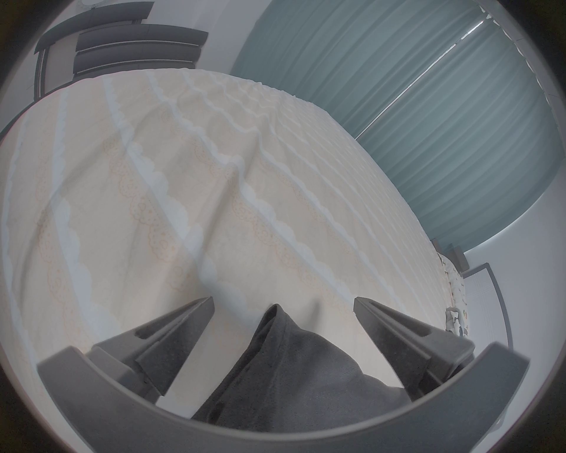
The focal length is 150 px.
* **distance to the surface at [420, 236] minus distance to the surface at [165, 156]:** 53.3 cm.
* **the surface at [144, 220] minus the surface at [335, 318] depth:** -5.0 cm.
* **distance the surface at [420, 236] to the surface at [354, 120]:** 107.7 cm.
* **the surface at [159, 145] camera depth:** 11.6 cm.
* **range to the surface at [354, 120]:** 108.2 cm.
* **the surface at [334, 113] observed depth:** 113.2 cm.
